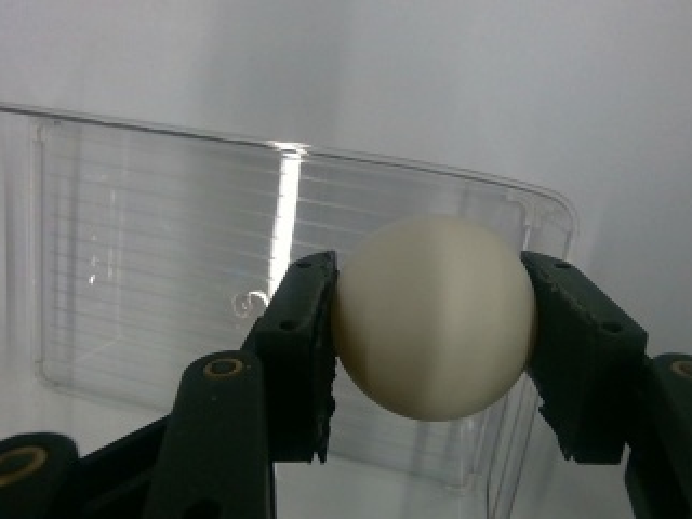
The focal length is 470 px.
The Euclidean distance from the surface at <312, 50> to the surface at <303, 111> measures 2.7cm.
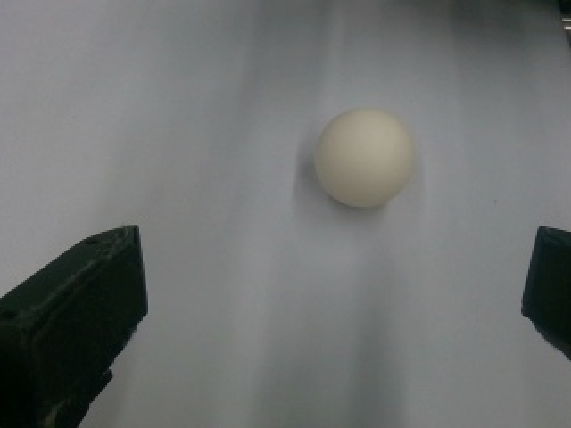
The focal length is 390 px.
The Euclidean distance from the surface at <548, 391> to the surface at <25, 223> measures 22.5cm.
